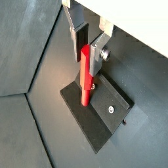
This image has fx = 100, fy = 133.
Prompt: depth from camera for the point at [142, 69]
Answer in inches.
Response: 6.7 in

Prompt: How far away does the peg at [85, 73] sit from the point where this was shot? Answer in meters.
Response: 0.157 m

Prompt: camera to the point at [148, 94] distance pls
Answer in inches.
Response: 6.4 in

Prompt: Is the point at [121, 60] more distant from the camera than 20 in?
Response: No

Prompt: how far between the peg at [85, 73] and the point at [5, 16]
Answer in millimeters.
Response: 289 mm

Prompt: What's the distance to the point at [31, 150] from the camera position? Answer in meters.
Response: 0.286 m

